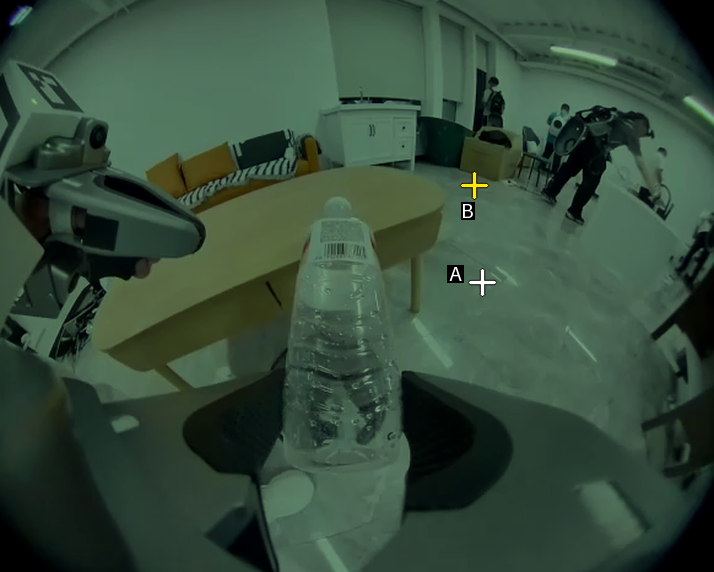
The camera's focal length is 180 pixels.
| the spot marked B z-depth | 1.707 meters |
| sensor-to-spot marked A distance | 0.787 meters |
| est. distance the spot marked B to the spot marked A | 1.574 meters |
